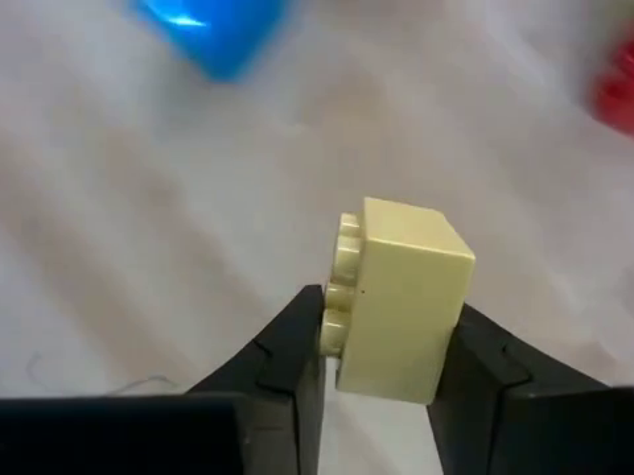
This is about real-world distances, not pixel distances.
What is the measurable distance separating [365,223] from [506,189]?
0.307ft

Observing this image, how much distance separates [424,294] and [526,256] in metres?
0.10

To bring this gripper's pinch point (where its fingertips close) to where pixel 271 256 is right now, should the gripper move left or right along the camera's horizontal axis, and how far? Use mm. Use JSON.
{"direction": "left", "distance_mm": 34}

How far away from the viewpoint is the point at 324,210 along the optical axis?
0.551ft

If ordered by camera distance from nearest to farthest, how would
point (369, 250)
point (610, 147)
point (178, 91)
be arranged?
point (369, 250), point (610, 147), point (178, 91)

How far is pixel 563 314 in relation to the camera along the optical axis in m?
0.15

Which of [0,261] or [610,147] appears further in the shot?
[0,261]

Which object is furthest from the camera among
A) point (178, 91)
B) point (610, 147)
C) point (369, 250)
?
point (178, 91)

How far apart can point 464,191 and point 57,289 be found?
0.575 feet

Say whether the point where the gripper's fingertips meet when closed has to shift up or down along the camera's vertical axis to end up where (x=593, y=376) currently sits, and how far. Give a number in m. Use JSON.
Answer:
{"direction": "down", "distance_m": 0.034}

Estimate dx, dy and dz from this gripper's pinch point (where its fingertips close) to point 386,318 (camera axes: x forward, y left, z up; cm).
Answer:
(-3.1, 0.3, 0.3)

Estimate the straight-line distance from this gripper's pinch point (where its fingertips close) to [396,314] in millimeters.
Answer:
31

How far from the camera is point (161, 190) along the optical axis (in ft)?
0.59

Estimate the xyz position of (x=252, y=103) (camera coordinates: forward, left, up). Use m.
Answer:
(0.171, 0.025, 0.053)

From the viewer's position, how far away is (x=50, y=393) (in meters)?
0.19

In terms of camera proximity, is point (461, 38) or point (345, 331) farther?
point (461, 38)

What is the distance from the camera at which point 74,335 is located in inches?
7.49

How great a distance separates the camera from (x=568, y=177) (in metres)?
0.15

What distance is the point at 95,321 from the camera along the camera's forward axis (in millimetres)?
188

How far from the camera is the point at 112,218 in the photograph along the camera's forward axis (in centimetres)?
18.4

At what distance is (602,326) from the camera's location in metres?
0.15

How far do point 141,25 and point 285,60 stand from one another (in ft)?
0.21

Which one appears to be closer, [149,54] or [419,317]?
[419,317]

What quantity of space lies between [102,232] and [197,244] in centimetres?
4.3

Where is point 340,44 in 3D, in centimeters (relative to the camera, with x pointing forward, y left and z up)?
(16.4, -0.9, 7.4)

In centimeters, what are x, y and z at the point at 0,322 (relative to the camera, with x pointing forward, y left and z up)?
(19.7, 14.1, -3.8)
